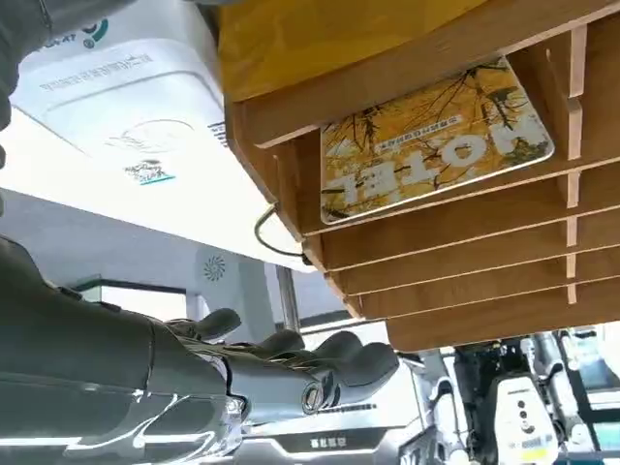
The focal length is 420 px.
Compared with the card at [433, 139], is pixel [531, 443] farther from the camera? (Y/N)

Y

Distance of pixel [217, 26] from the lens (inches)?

6.1 inches

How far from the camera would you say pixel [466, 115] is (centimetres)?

10.9 centimetres

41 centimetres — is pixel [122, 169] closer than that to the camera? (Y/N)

Y

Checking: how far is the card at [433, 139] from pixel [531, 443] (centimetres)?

212.9 centimetres

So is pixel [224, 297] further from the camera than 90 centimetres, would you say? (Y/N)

Y

